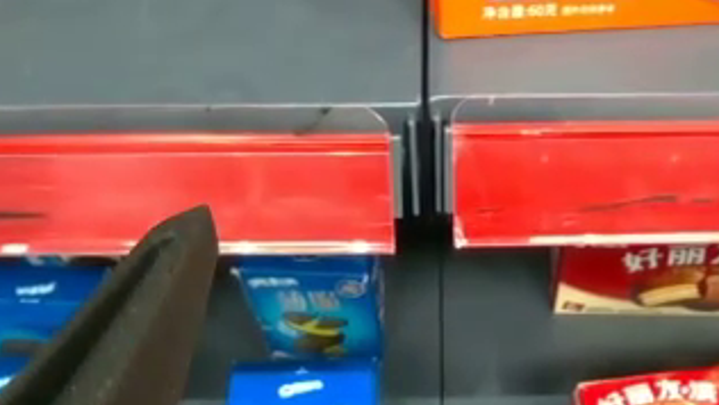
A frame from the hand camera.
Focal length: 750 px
> Which is the more faraway one, the point at (169,194) or the point at (158,390)?
The point at (169,194)
> Which one's further back, the point at (7,205) or the point at (431,296)?
The point at (431,296)
> Depth estimate for the point at (642,319), please.
Approx. 61.4 cm
> From this vantage point, how far off is the point at (85,80)?
Approx. 25.8 cm
> From where this photo was taken, how far away is the point at (437,397)?
Approx. 60.3 cm
> how far between the point at (431,296) and the point at (169,194)
Approx. 43.6 cm
> In three-dimensional space, how far apart are the point at (85,80) and the point at (642,319)?
Approx. 50.7 cm
